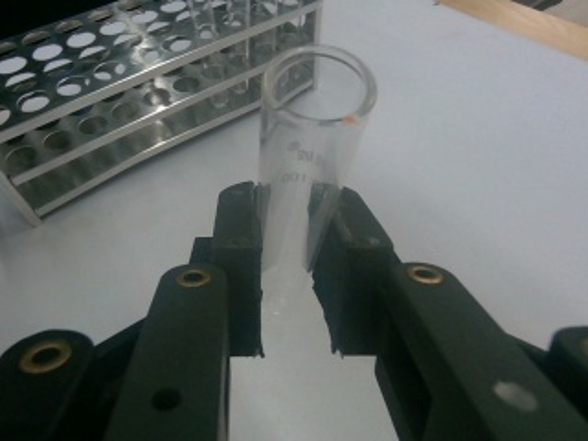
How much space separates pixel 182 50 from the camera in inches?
9.70

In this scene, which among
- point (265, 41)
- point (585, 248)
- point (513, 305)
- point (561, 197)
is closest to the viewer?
point (513, 305)

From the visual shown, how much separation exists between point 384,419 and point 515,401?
0.505ft

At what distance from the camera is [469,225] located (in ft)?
0.839

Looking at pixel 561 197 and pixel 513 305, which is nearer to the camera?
pixel 513 305

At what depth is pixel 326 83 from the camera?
0.233 ft

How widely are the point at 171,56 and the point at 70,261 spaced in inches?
5.61

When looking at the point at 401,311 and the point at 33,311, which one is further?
the point at 33,311

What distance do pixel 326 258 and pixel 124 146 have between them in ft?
0.739

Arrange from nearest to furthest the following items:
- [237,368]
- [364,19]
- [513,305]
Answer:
[237,368]
[513,305]
[364,19]

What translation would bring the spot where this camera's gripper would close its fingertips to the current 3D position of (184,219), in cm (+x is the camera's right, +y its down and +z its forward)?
(-7.0, -0.7, 14.2)

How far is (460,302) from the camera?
0.069 meters

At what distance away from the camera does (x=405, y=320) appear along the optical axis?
69 millimetres

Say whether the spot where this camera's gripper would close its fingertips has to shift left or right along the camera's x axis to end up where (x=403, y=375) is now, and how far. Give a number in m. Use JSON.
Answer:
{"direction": "right", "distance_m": 0.021}

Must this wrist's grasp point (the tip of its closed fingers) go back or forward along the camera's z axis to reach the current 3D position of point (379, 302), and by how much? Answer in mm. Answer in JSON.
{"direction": "back", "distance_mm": 31}

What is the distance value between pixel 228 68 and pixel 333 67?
23.6 centimetres

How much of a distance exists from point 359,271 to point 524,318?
0.589ft

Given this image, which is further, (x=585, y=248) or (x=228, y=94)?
(x=228, y=94)

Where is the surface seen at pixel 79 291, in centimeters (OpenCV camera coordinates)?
(-12.5, 4.1, 22.1)

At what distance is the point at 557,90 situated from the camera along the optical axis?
1.114 ft

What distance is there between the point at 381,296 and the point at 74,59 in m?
0.253

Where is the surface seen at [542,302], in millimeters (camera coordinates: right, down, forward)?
(132, 44, 225)

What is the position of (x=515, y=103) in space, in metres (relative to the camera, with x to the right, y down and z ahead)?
(0.172, -0.092, 0.329)

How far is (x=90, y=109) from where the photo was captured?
0.256m

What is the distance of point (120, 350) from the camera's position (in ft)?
0.215

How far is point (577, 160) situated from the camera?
29.0 cm

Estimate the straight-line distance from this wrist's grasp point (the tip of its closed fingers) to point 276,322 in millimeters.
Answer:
112
